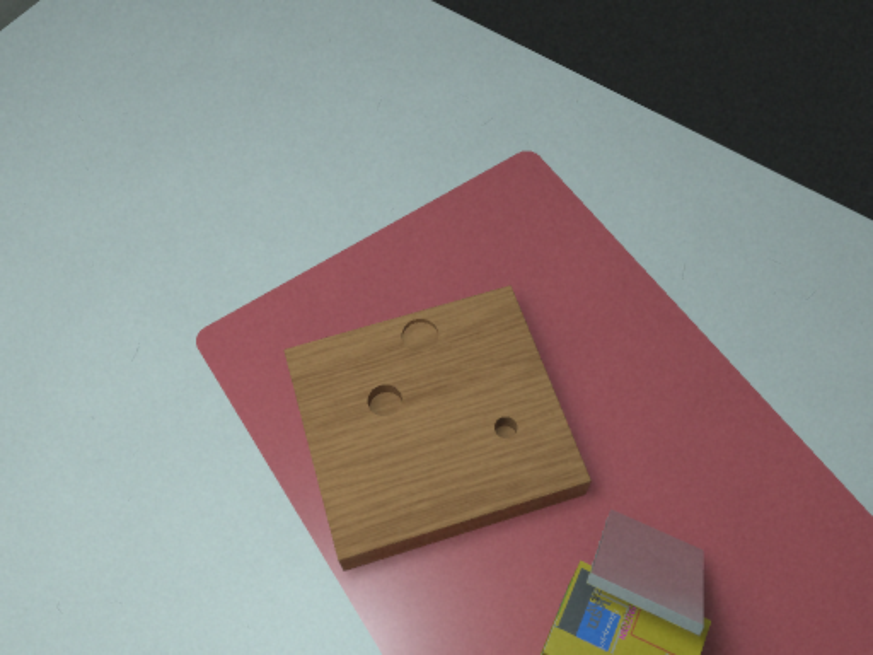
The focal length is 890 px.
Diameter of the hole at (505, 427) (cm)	1.4
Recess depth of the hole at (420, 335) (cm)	0.5
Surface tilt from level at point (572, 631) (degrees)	0
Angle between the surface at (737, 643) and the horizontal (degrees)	0
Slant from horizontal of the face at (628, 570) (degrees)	52
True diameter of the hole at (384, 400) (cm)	2.1
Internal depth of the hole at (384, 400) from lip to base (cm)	1.2
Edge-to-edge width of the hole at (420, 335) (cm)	2.3
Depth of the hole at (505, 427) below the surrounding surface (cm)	1.4
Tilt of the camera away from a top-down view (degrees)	28
